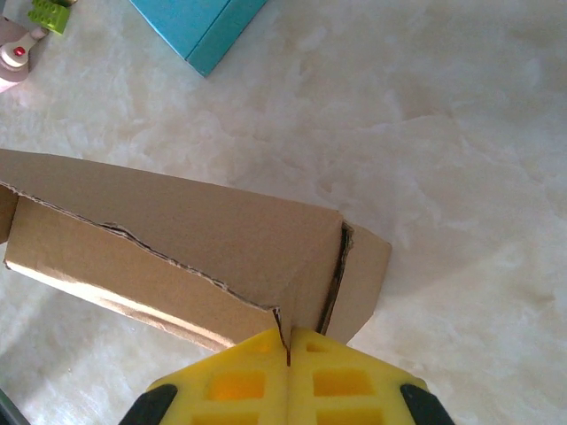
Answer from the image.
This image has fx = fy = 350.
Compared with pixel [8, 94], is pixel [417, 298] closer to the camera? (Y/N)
Y
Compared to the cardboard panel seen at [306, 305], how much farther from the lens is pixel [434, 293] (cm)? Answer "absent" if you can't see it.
14.5 cm
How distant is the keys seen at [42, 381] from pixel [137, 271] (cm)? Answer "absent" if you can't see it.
absent
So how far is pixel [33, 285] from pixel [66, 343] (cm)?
8.9 cm
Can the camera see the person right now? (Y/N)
N
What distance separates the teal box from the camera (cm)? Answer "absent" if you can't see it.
29.8 cm
